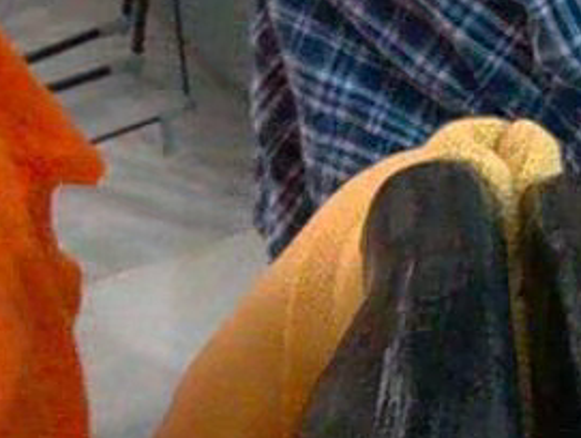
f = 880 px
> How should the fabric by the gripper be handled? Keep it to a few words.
Pinch a fold and lift gently.
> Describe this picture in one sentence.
Dark gripper fingers are against a yellow-orange piece of fabric, with blue plaid cloth behind it, bright orange material on the left and a pale floor below.
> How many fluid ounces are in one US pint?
There are 16 US fluid ounces in one US pint.
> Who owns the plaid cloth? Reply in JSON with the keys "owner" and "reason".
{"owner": null, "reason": "The photo does not show who owns the plaid cloth."}
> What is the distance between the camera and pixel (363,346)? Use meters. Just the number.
0.069
